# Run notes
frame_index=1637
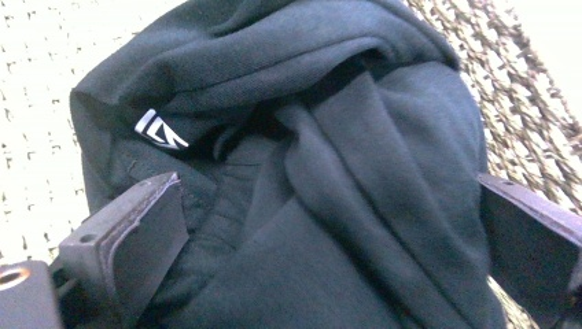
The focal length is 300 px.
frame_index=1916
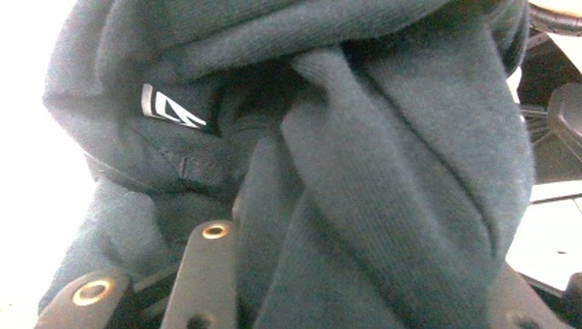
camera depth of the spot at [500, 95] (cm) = 6
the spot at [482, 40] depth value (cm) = 6
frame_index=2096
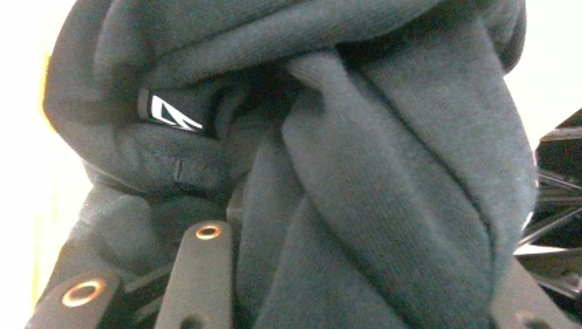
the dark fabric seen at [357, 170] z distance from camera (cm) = 6
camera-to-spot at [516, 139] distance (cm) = 6
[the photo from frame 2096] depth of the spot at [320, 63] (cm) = 7
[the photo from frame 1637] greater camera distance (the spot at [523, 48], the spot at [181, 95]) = spot at [523, 48]
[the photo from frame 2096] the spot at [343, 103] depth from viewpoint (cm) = 6
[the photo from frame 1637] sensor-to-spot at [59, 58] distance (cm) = 15
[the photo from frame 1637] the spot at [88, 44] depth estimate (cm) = 16
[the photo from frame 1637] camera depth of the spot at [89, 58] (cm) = 16
